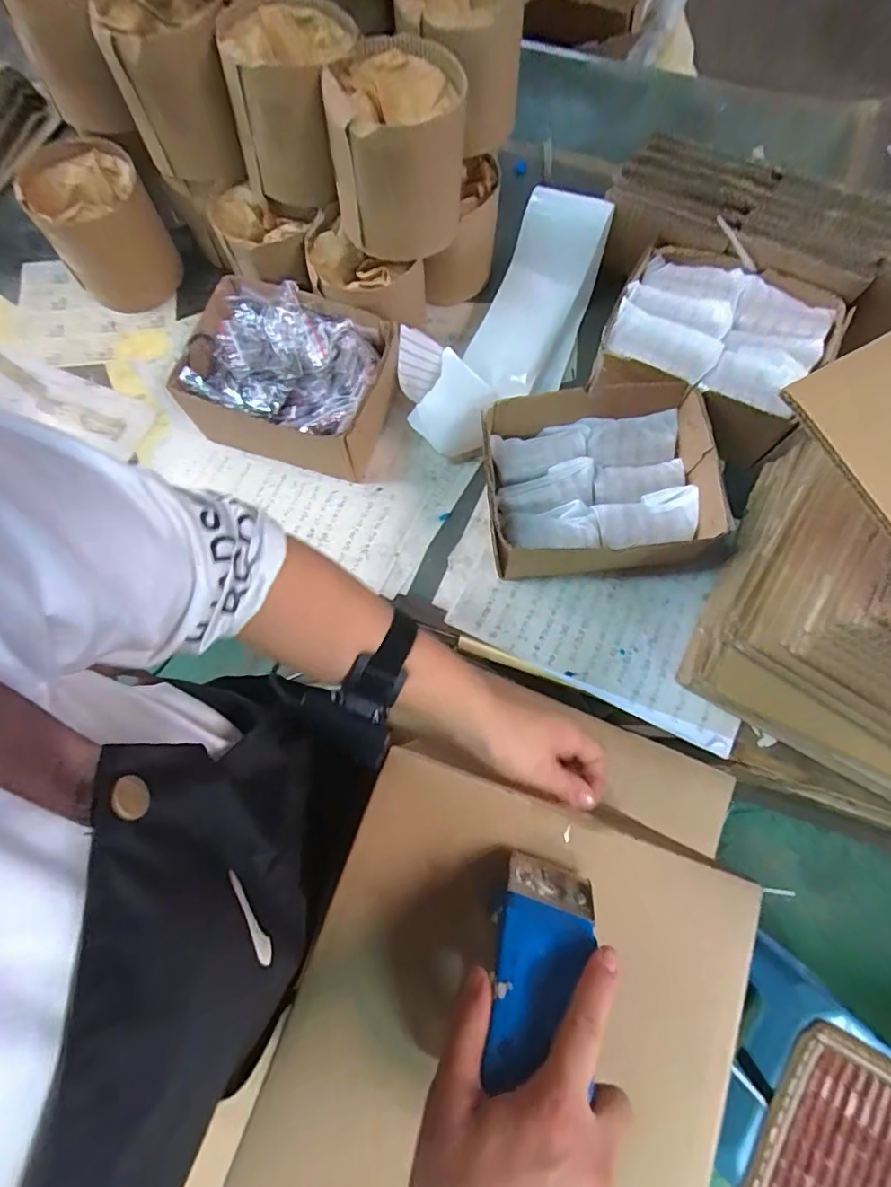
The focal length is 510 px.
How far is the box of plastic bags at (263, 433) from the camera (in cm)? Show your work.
Endpoints: (188, 345), (391, 406)
True size ≈ 22.6 cm
Apparent size = √((391 - 188)² + (406 - 345)²) = 212 px
Depth = focal length × true size / apparent size = 510 × 22.6 / 212 = 54.4 cm
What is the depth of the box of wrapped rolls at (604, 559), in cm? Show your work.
Endpoints: (486, 484), (724, 484)
True size ≈ 23.7 cm
Apparent size = 724 - 486 = 238 px
Depth = focal length × true size / apparent size = 510 × 23.7 / 238 = 50.8 cm
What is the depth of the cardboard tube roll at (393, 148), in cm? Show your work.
Endpoints: (396, 34), (396, 264)
True size ≈ 21.6 cm
Apparent size = 264 - 34 = 230 px
Depth = focal length × true size / apparent size = 510 × 21.6 / 230 = 47.9 cm
